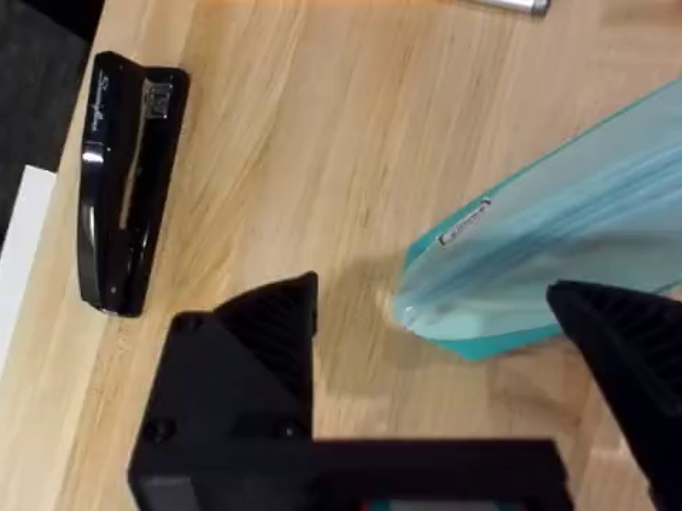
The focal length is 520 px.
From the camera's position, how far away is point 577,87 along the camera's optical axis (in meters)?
0.304

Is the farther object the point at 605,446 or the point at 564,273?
the point at 605,446

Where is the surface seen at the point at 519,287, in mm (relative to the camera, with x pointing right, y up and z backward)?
(81, -15, -239)

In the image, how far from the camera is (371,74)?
0.342 metres

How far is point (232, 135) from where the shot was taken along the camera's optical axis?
1.210 feet

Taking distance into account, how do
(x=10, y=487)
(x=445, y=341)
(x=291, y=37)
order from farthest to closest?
(x=10, y=487) → (x=291, y=37) → (x=445, y=341)

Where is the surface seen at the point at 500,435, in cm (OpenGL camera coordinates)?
(9.0, -10.1, -29.5)

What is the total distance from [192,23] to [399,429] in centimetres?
32.7

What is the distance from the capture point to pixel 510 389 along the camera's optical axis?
29.6cm

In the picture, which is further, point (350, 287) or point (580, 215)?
point (350, 287)

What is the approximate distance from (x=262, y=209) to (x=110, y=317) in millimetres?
147

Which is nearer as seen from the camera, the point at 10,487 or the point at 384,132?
the point at 384,132

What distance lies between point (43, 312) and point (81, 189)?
0.439ft

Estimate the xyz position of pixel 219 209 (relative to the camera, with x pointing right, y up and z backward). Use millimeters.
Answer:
(-87, 33, -366)

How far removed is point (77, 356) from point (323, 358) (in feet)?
0.661

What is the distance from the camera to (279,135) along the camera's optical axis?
35.7 centimetres

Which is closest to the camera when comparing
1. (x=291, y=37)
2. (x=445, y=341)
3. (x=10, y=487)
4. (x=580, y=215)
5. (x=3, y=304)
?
(x=580, y=215)

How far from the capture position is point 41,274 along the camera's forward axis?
1.349ft

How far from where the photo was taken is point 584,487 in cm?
28.1

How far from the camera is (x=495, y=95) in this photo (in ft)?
1.039

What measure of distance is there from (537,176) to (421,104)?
120mm

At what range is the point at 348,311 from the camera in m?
0.329

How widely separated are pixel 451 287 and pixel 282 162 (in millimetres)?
166
